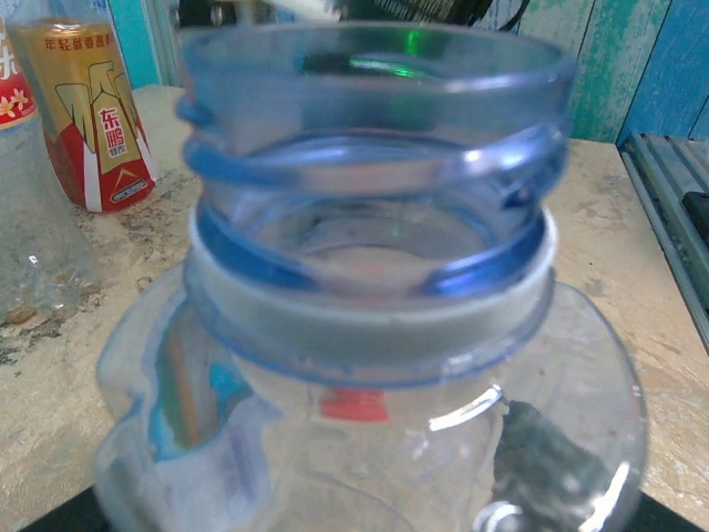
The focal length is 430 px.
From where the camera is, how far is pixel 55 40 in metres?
0.291

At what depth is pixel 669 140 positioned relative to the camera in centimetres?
56.3

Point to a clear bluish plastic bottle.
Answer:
[371, 334]

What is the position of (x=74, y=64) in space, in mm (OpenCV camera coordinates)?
(-199, -142, 302)

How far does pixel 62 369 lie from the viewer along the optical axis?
0.232m

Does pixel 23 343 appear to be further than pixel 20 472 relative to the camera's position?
Yes

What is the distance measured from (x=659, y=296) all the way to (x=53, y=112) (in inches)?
17.93

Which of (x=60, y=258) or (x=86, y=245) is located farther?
(x=86, y=245)

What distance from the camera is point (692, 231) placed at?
14.65 inches

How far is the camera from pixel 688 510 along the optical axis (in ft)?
0.599

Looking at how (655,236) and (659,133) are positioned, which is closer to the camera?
(655,236)

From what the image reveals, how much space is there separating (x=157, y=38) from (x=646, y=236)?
2.474 feet

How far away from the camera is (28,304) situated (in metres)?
0.272

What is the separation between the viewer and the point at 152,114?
58.3 centimetres

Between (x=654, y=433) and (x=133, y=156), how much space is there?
411 millimetres

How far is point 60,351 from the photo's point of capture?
24.2cm

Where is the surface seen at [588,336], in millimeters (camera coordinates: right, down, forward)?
(140, 42, 259)

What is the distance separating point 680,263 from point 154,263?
1.317ft
